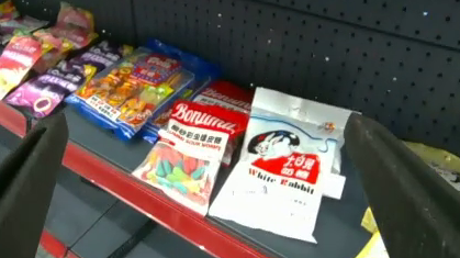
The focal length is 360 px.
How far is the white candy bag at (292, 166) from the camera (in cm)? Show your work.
Physical size ≈ 12.5 cm
Edge pixels: (241, 150), (330, 178)
Size in pixels = √((330 − 241)² + (178 − 150)²) = 93 px
Distance from the camera = focal length × physical size ÷ size in pixels = 360 × 12.5 ÷ 93 = 48.4 cm
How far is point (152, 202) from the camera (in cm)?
52.9
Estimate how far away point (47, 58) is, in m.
0.740
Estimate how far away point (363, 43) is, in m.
0.526
